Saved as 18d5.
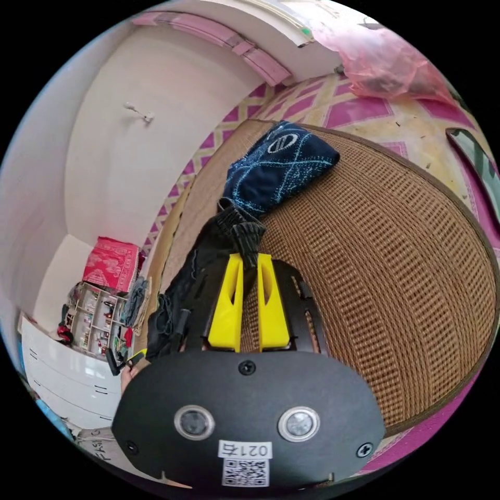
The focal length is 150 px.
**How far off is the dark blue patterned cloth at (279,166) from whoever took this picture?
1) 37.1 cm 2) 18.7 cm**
1

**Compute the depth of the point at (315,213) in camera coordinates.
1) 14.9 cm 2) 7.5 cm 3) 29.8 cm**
3

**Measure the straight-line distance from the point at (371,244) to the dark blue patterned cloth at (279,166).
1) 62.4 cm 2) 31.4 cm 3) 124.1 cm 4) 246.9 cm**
2

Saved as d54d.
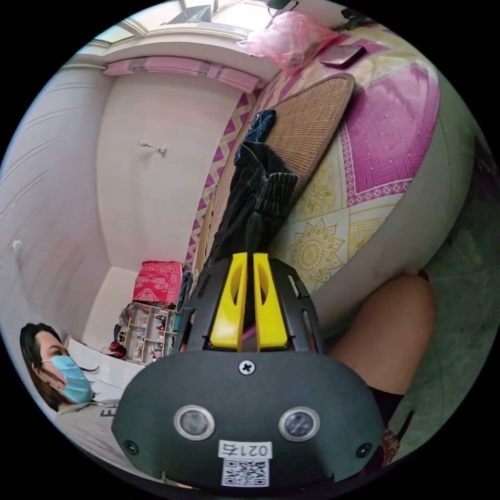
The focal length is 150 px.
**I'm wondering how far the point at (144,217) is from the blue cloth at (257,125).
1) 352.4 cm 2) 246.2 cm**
1

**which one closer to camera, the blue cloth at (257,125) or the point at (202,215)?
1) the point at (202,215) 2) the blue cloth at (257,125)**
2

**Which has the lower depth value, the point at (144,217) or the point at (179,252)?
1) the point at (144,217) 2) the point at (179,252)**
1

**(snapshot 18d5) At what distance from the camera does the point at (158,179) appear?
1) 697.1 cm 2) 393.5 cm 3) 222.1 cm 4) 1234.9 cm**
3

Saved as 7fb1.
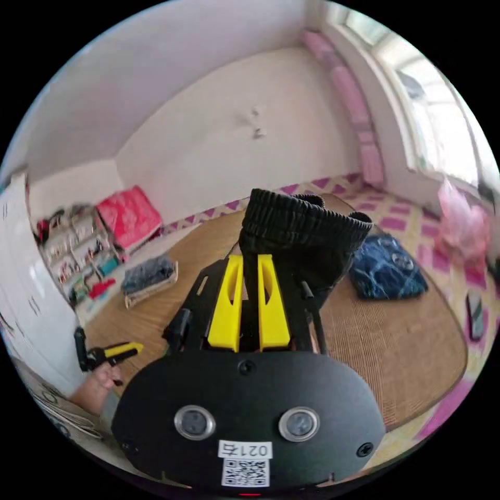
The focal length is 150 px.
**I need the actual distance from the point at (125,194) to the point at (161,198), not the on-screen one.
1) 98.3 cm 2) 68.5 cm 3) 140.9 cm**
1

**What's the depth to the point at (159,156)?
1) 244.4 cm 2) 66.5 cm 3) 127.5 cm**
1

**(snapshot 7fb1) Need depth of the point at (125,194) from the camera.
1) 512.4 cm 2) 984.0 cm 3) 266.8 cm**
3

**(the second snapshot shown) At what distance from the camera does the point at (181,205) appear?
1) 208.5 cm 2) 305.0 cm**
2

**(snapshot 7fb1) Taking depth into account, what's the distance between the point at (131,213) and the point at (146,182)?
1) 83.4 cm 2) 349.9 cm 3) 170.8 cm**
1

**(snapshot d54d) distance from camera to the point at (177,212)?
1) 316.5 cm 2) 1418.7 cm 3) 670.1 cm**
1

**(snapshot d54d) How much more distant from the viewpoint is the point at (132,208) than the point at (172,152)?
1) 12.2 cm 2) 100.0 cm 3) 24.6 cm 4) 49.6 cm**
4

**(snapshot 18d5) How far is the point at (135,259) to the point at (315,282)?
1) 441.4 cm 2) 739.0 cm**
1

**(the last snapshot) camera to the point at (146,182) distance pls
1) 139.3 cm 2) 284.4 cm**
2

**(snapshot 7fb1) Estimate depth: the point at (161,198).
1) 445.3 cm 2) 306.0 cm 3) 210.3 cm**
2

